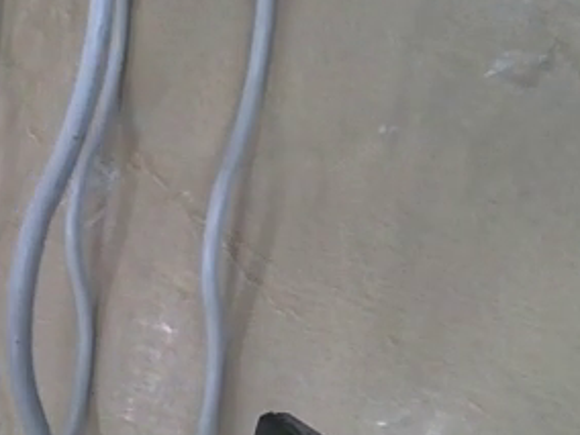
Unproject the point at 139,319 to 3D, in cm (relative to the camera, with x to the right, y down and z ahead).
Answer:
(-4.2, 2.9, 24.4)

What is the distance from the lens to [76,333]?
0.816 feet

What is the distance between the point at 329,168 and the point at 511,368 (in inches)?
2.53

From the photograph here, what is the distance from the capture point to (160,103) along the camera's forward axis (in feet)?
0.779

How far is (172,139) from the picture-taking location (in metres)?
0.237

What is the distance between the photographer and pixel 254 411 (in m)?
0.240

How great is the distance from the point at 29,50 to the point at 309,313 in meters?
0.106

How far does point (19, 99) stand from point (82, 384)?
85 mm

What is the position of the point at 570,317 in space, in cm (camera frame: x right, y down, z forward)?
(6.2, 2.4, 22.1)

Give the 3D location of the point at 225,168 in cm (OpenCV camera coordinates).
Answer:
(-1.8, -1.3, 23.5)

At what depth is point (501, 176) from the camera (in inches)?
8.71

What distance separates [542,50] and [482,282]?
0.177ft

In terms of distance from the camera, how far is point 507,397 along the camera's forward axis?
225 millimetres

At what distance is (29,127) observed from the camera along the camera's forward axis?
0.246 meters

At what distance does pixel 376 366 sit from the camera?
0.231 m

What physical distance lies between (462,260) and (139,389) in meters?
0.093

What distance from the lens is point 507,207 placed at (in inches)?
8.72
